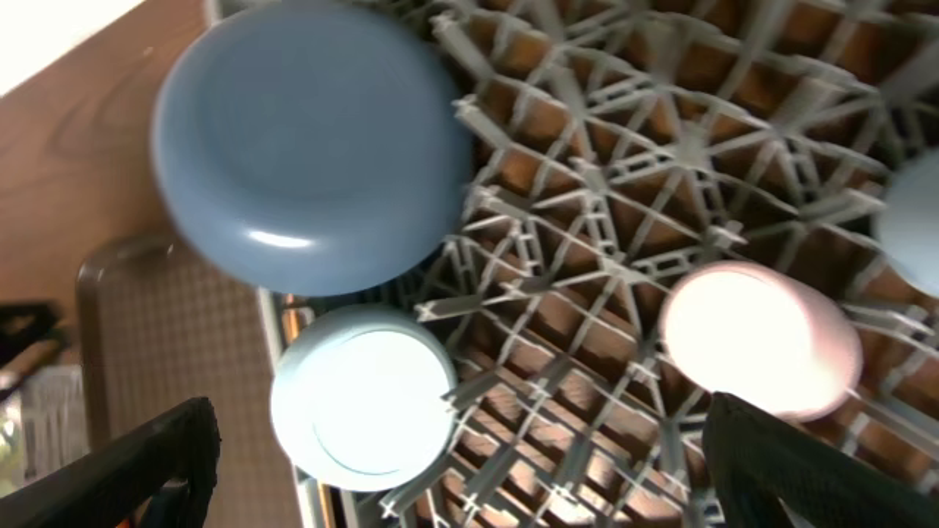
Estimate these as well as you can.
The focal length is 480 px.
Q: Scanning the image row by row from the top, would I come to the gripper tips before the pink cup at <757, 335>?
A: No
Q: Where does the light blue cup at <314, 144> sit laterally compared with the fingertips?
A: 3 inches left
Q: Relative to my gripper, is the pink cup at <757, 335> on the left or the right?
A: Right
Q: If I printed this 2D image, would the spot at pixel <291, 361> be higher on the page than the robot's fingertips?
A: Yes
